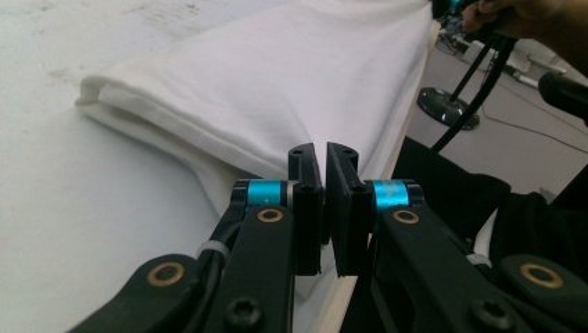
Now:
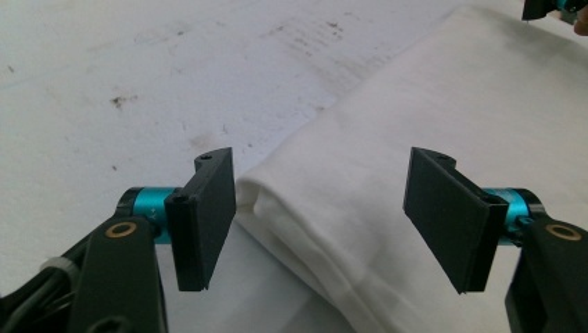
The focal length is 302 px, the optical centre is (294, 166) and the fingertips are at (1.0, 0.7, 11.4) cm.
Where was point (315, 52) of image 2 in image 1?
[171, 22]
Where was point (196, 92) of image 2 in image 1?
[57, 45]
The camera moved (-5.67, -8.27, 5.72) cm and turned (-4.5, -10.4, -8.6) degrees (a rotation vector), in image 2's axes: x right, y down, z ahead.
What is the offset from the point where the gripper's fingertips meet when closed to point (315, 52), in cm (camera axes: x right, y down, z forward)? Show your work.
Match in image 1: (171, 22)
Lens distortion: small
Without the rotation = (171, 22) rotated by (4.5, 10.4, 8.6) degrees = (251, -13)
Parallax in y = -13 - 52 = -65 px
Pixels from centre = -13 - 166 = -179 px
Depth = (focal length × move down - pixels from centre × move ahead) / parallax = (302 × (-8.27) - (-179) × 5.72) / (-65) = (-2497.54 - (-1023.88)) / (-65) = -1473.66 / (-65) = 22.7 cm
Right of the camera = (x - centre x) × depth / focal length = (315 - 294) × 22.7 / 302 = 1.6 cm
Down from the camera = (y - centre y) × depth / focal length = (52 - 166) × 22.7 / 302 = -8.6 cm
Offset = (right, down, depth) - fingertips = (1.6, -8.6, 22.7) - (1.0, 0.7, 11.4) = (0.6, -9.3, 11.3) cm
Between the fingers? no
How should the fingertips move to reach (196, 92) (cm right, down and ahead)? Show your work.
Match in image 1: (57, 45)
Lens distortion: small
Without the rotation = (57, 45) rotated by (4.5, 10.4, 8.6) degrees = (148, 4)
Parallax in y = 4 - 92 = -88 px
Pixels from centre = 4 - 166 = -162 px
Depth = (focal length × move down - pixels from centre × move ahead) / parallax = (302 × (-8.27) - (-162) × 5.72) / (-88) = (-2497.54 - (-926.64)) / (-88) = -1570.9 / (-88) = 17.9 cm
Right of the camera = (x - centre x) × depth / focal length = (196 - 294) × 17.9 / 302 = -5.8 cm
Down from the camera = (y - centre y) × depth / focal length = (92 - 166) × 17.9 / 302 = -4.4 cm
Offset = (right, down, depth) - fingertips = (-5.8, -4.4, 17.9) - (1.0, 0.7, 11.4) = (-6.8, -5.1, 6.5) cm
Between the fingers? no
